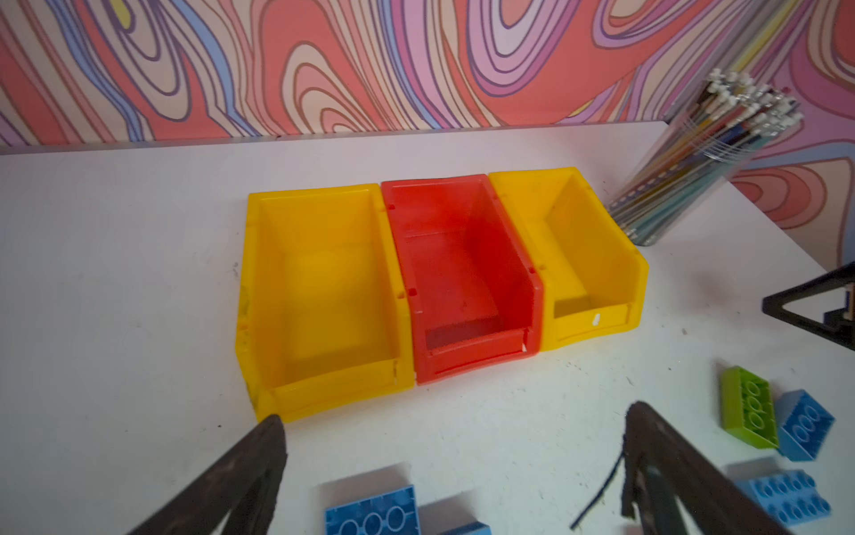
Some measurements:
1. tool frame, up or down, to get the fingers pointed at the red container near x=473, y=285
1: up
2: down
2
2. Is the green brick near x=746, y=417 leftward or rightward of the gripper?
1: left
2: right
2
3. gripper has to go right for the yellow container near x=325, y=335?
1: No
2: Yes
1
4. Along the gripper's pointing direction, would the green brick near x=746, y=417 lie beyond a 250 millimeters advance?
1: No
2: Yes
1
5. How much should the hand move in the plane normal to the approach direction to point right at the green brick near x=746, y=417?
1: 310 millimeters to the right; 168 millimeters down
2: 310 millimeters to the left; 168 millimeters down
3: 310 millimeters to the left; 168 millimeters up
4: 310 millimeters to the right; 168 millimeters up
1
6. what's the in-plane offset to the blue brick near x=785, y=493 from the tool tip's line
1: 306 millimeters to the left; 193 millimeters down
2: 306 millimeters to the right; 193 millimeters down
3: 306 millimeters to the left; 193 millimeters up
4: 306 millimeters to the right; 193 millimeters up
2
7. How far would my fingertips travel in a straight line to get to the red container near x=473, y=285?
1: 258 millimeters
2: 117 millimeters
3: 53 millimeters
1
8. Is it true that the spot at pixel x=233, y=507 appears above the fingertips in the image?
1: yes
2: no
2
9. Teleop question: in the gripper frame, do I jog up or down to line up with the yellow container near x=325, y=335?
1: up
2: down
2
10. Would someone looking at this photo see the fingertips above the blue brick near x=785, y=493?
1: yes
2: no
1
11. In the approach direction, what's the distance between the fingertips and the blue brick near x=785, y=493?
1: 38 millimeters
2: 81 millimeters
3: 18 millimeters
2
